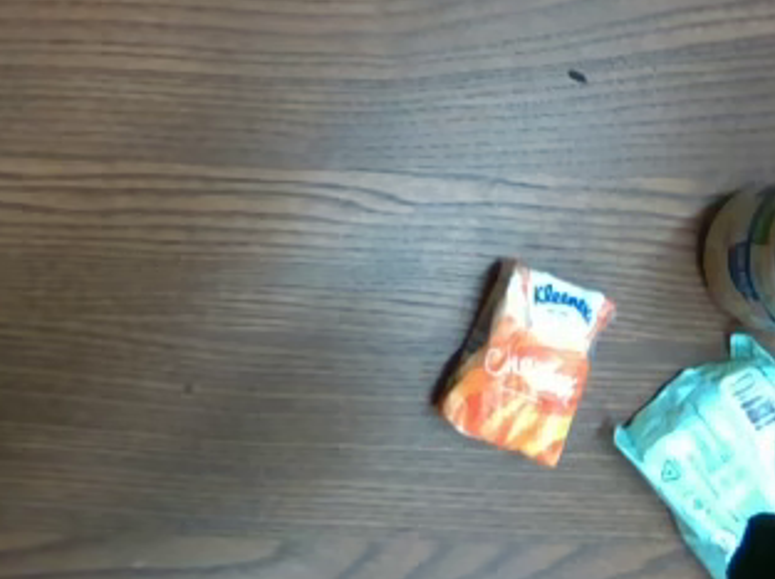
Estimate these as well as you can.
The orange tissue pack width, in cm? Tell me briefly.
About 5.1cm across.
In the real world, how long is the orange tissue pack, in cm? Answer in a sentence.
I'd put the orange tissue pack at 7.3cm.
